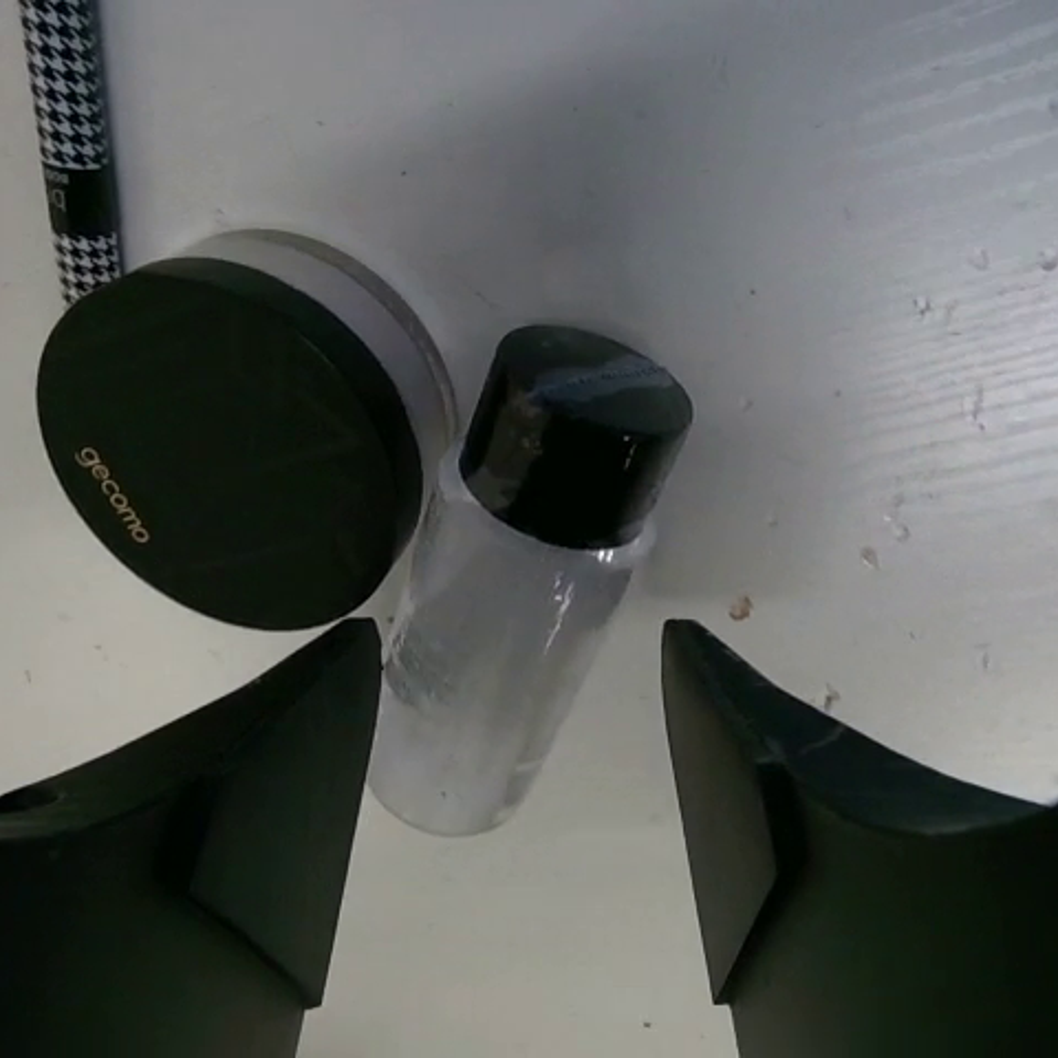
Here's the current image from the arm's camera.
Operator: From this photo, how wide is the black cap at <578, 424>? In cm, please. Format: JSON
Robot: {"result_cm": 2.8}
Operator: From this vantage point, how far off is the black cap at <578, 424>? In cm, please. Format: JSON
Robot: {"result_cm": 11.2}
